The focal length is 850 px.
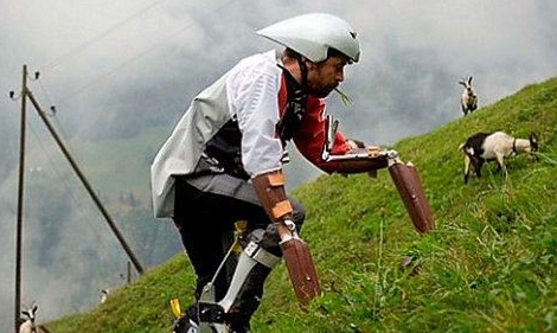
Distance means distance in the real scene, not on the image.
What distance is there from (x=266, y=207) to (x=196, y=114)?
0.93 meters

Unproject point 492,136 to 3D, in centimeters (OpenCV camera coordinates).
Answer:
(305, -42, 1233)

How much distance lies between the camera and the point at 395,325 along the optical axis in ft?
11.3

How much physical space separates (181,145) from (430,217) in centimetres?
167

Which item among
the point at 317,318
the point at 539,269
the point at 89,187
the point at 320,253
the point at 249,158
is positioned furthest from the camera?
the point at 89,187

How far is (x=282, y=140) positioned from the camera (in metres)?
5.54

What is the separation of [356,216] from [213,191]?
9095 millimetres

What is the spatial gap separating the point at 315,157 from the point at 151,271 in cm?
1546

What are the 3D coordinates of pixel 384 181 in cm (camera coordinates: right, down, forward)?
(190, 28, 1540)

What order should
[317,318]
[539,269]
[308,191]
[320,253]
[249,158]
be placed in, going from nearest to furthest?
[539,269], [317,318], [249,158], [320,253], [308,191]

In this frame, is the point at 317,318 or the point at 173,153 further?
the point at 173,153

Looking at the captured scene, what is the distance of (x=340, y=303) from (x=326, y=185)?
14.6m

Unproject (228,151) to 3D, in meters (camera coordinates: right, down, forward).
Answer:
(-0.32, -0.10, 5.44)

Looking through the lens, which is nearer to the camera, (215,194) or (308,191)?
(215,194)

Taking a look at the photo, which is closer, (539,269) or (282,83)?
(539,269)

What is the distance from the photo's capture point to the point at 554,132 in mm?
13114

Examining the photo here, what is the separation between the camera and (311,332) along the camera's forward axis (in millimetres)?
3951

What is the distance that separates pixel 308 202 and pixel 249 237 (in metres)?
12.3

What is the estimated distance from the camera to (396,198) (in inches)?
552

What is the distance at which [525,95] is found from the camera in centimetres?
1827

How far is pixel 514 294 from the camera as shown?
3131 millimetres

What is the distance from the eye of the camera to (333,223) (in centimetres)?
1446

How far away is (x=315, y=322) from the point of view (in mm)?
4026
